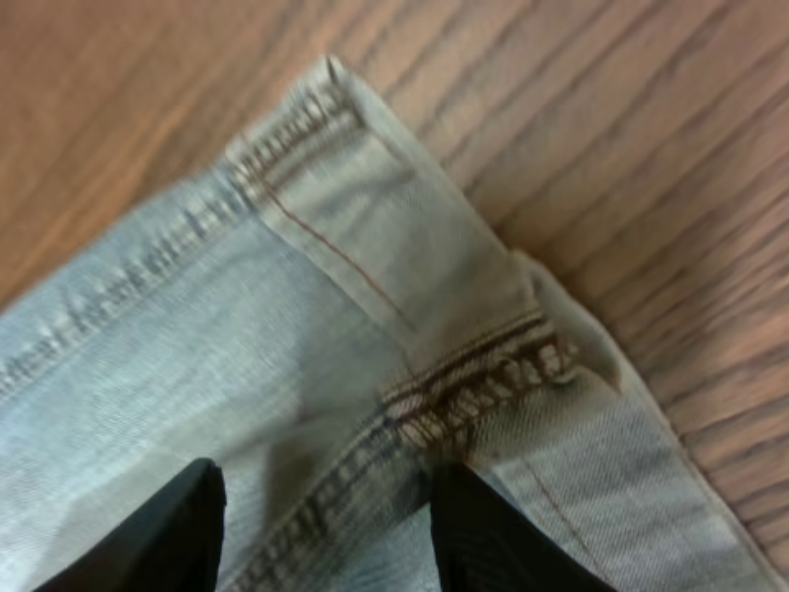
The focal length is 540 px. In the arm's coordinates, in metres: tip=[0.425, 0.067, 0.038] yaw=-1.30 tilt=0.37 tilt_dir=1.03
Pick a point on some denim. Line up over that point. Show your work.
Denim: at (299, 329)
Where the gripper would land: (371, 399)
Offset right in the picture ≈ -0.019 m
Offset up in the picture ≈ 0.017 m
Picture right, in the arm's axes = (cos(yaw), sin(yaw)) = (cos(-1.30), sin(-1.30)) = (0.267, -0.964)
Picture up, in the arm's axes = (-sin(yaw), cos(yaw)) = (0.964, 0.267)
Move = offset right × picture right + offset up × picture up = -0.019 × (0.267, -0.964) + 0.017 × (0.964, 0.267) = (0.011, 0.023) m
New position = tip + move = (0.425, 0.067) + (0.011, 0.023) = (0.436, 0.090) m
Distance to move = √(0.011² + 0.023²) = 0.025 m
Lined up already (within 0.02 m)? 0.025 ≥ 0.02, so no
